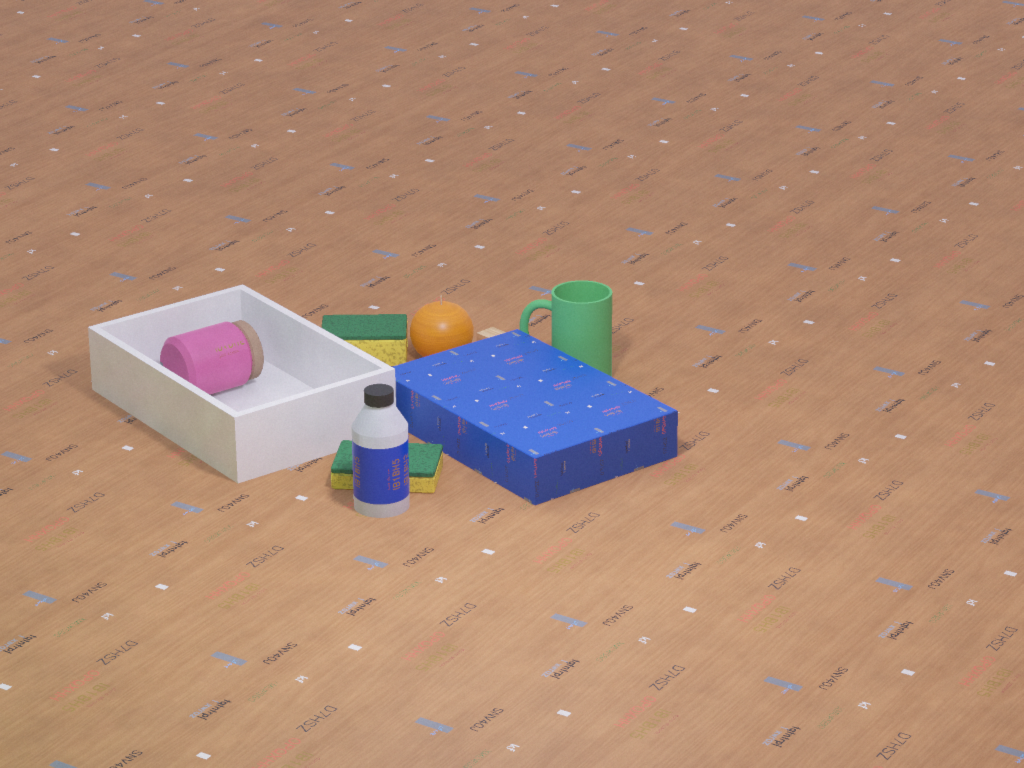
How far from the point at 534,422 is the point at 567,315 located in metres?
0.212

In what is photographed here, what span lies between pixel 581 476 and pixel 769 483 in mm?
195

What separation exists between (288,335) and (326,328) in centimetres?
6.2

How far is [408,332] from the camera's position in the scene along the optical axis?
11.401 ft

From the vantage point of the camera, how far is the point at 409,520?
9.956ft

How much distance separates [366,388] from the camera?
9.896 ft

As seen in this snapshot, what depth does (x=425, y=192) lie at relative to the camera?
3896mm

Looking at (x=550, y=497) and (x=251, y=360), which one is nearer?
(x=550, y=497)

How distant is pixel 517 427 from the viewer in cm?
310.7

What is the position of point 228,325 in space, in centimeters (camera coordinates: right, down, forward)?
(-31.0, -6.4, 330.4)

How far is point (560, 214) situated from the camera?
12.532 feet

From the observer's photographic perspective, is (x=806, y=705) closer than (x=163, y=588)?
Yes

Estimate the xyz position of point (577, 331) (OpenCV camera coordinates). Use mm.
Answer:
(72, -57, 3296)

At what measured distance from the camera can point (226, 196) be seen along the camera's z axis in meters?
3.888

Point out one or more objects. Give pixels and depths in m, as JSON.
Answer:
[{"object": "bottle", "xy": [380, 455], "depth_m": 3.012}, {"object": "jar", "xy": [215, 356], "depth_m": 3.272}]

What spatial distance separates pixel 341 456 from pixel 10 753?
60.6cm

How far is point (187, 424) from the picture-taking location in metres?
3.172

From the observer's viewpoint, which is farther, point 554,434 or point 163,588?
point 554,434
